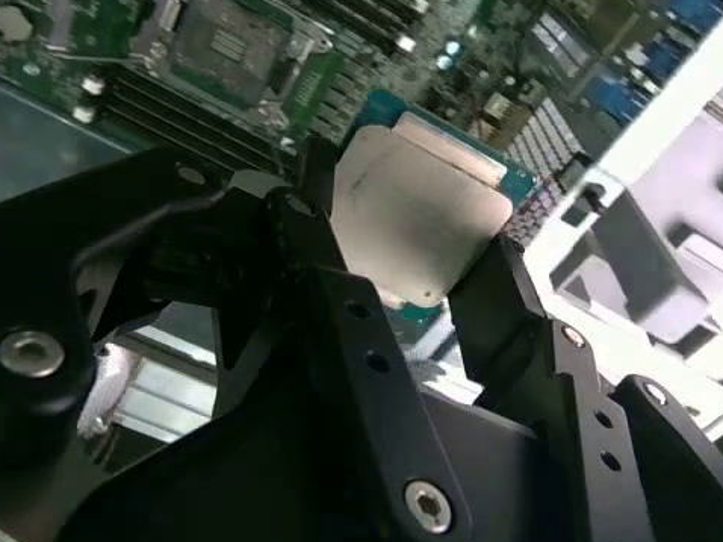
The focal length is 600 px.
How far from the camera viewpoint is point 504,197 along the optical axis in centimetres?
14.2

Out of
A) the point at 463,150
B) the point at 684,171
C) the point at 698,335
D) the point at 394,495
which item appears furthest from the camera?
the point at 698,335

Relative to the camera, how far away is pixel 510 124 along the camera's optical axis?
1.129ft

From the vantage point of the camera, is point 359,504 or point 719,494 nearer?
point 359,504

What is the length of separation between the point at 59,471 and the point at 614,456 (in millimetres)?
74

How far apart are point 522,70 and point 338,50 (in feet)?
0.36

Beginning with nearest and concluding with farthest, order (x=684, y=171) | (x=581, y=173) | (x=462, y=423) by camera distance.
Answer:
(x=462, y=423), (x=581, y=173), (x=684, y=171)

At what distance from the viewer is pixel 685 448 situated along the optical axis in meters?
0.10

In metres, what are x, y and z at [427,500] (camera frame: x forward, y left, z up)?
(0.066, -0.007, -0.025)

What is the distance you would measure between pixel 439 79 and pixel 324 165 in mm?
242

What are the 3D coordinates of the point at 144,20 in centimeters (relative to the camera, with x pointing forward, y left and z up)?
(33.9, 12.5, 14.5)

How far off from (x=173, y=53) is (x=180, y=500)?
1.098 ft

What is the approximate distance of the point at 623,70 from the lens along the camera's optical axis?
23.6 centimetres

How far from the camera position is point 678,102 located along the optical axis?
0.20 m

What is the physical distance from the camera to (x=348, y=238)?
0.492 ft

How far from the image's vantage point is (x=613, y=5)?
0.25m

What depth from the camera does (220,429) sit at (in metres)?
0.07

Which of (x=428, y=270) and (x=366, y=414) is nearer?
(x=366, y=414)

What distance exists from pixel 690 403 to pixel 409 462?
0.55 m

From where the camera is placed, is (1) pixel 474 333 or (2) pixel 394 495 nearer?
(2) pixel 394 495

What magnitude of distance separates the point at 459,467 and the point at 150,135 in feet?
1.15

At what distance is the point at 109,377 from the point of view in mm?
496

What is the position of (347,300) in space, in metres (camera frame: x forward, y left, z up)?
(0.089, 0.002, -0.004)
